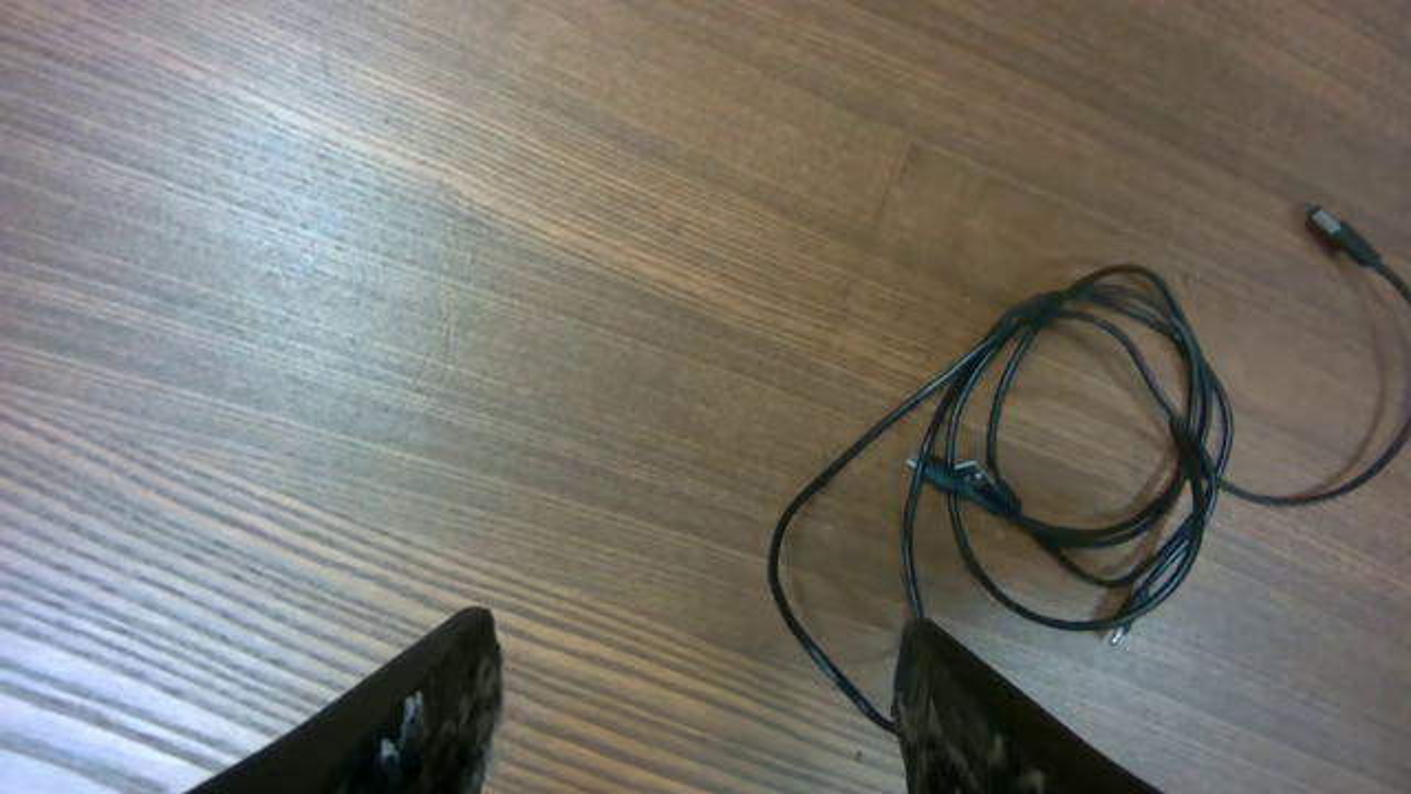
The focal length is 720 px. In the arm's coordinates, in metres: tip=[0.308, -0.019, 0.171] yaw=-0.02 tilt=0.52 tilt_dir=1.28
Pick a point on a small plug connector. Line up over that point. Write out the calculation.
Small plug connector: pixel (1334, 232)
Where the gripper would land: (632, 507)
Gap right in the image: about 0.325 m
Gap up in the image: about 0.125 m
Image right, in the arm's axes = (cos(yaw), sin(yaw)) = (cos(-0.02), sin(-0.02)) = (1.000, -0.020)
Image up, in the arm's axes = (-sin(yaw), cos(yaw)) = (0.020, 1.000)
Move = gap right * image right + gap up * image up = 0.325 * (1.000, -0.020) + 0.125 * (0.020, 1.000) = (0.328, 0.118) m
Target = tip + move = (0.308, -0.019) + (0.328, 0.118) = (0.636, 0.099) m
Length of the move = sqrt(0.328^2 + 0.118^2) = 0.349 m
Lined up before moving (within 0.02 m)? 0.349 >= 0.02, so no
